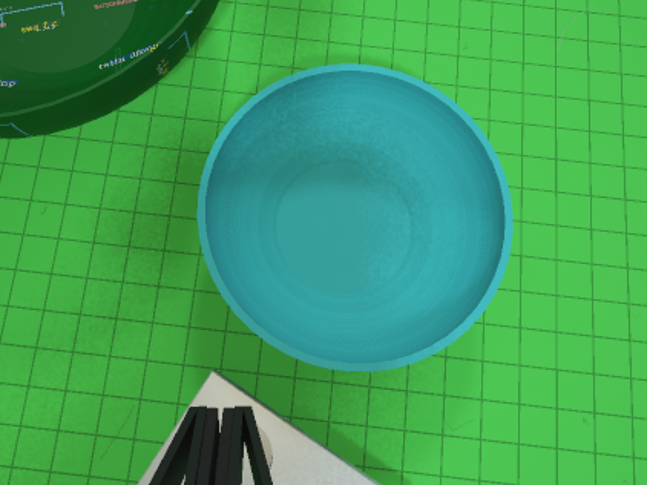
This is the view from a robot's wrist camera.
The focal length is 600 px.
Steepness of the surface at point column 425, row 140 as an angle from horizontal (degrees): 48
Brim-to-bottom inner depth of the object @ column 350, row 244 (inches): 1.3
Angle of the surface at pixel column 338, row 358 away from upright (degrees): 20
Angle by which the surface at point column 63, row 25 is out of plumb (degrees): 90
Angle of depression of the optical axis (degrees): 78
